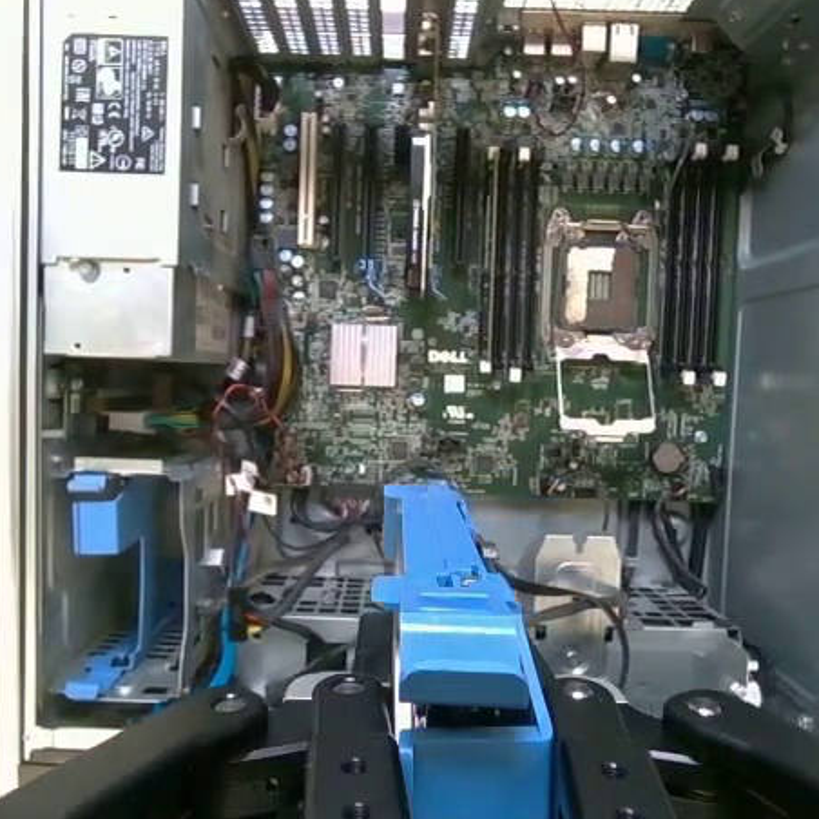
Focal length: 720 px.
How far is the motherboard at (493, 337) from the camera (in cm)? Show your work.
Physical size: about 29.3 cm
Edge pixels: (488, 493), (502, 58)
Apparent size = sqrt((502 - 488)^2 + (493 - 58)^2) = 435 px
Depth = focal length * physical size / apparent size = 720 * 29.3 / 435 = 48.5 cm
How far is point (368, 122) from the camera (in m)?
0.485
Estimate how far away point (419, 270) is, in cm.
41.8
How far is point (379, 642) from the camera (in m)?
0.136
